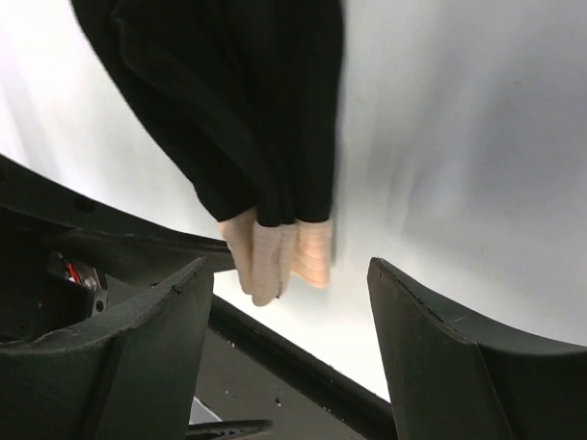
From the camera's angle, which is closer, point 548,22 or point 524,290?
point 548,22

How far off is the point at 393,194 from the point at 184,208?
0.167 metres

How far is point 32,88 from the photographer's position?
0.386 metres

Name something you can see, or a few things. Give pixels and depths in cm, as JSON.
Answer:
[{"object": "beige waistband", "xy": [275, 261], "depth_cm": 18.8}]

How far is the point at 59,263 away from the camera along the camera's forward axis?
17.2 centimetres

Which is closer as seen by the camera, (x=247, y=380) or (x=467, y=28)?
(x=467, y=28)

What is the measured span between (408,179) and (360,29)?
6.2 cm

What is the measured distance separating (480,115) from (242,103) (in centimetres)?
9.5

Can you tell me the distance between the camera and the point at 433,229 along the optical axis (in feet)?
0.515

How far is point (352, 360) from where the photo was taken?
22.2 cm

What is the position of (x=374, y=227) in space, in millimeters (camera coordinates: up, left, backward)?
(-4, -37, -175)

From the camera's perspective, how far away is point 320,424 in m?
0.263

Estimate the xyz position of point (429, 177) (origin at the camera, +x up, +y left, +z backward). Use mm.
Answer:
(17, -54, -150)

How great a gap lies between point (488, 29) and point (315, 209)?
0.096m

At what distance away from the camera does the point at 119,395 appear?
71mm

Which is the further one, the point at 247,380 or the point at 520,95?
the point at 247,380

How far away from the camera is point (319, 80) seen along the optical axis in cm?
15.7

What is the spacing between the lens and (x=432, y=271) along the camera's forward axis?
0.541 feet
